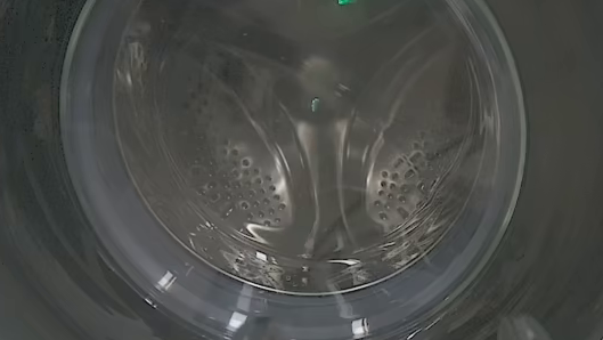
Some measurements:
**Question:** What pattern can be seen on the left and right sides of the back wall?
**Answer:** Clusters of small round holes or dimples.

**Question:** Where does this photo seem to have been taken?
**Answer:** It looks into the opening of what appears to be a front-loading washing machine.

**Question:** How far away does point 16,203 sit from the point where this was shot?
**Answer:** About 15.3 inches.

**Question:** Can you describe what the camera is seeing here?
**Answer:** The camera looks into a round, shiny metal drum, like the inside of a front-loading washing machine. A smooth grey ring surrounds the opening, and light reflects off the metal and the rim. I can't see any clothes inside, and there is a small bright green spot near the top.

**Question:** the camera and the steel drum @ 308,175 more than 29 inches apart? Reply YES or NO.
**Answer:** NO.

